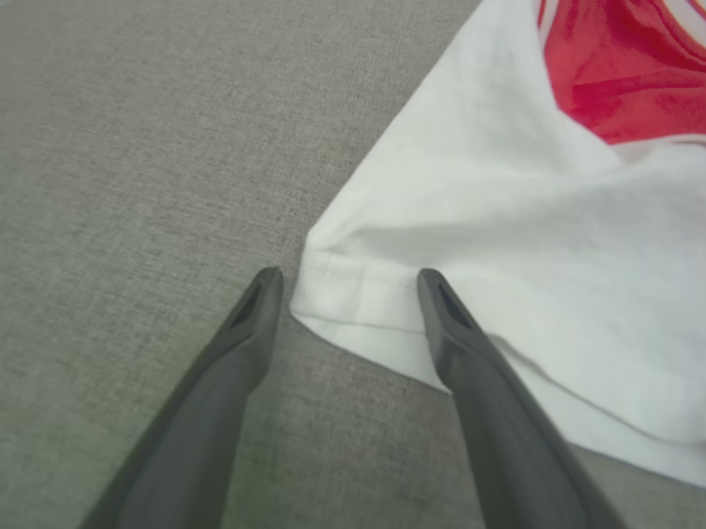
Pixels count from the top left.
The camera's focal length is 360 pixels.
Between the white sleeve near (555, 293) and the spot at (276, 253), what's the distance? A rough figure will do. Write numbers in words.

nine centimetres

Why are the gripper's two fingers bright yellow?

The gripper's fingers aren't yellow; they're dark grey.

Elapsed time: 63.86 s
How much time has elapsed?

The elapsed time is 63.86 seconds.

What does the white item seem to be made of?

Soft fabric

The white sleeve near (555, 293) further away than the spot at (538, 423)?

yes

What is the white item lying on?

A grey surface

